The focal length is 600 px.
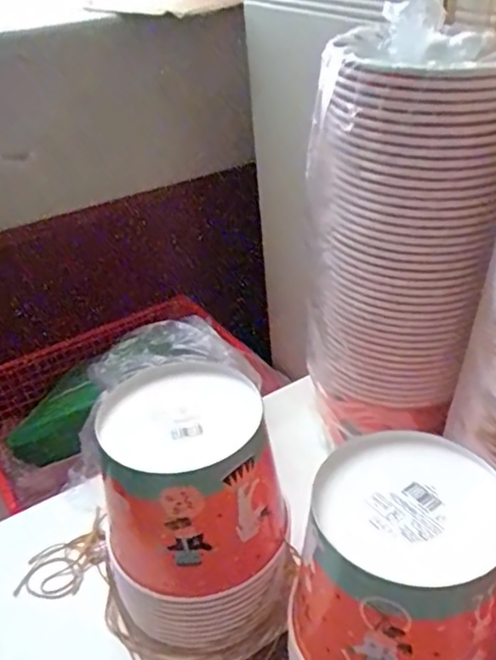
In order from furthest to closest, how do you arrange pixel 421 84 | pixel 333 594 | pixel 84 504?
pixel 84 504 → pixel 421 84 → pixel 333 594

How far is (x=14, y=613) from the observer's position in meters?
0.573

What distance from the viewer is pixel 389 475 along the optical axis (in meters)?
0.411

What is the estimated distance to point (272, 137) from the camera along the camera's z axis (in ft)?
3.837

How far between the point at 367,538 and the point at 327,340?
265 mm

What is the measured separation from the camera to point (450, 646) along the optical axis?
348mm

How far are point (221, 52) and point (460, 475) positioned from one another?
2.832 feet

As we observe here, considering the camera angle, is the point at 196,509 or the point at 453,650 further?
the point at 196,509

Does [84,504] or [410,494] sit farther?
[84,504]

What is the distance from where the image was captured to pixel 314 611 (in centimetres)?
39.5

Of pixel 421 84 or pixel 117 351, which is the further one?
pixel 117 351

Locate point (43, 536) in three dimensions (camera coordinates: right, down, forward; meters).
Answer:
(-0.213, 0.216, 0.627)

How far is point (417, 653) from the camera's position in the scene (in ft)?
1.154

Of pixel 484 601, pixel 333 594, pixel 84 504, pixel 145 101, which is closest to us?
pixel 484 601

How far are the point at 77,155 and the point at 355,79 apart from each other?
0.587 meters

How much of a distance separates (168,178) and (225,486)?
77.5 cm

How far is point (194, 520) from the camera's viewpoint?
1.449 feet

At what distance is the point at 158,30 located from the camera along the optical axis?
3.001 ft

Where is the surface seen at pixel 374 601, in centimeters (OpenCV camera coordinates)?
(7.4, 15.9, 33.8)

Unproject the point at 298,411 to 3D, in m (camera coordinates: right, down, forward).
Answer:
(0.065, 0.106, 0.771)

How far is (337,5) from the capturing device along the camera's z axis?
119.5cm

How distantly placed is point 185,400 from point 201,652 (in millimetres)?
223
